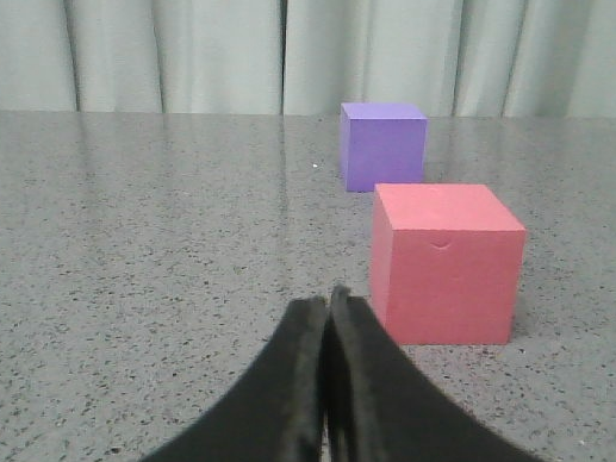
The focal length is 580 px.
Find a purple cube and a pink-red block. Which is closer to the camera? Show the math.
Purple cube: pixel (381, 132), depth ≈ 45.4 cm
Pink-red block: pixel (448, 244), depth ≈ 25.8 cm
Compare the depths: 25.8 < 45.4
Closer: pink-red block
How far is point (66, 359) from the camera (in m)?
0.262
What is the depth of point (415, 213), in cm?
27.2
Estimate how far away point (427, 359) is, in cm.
26.8
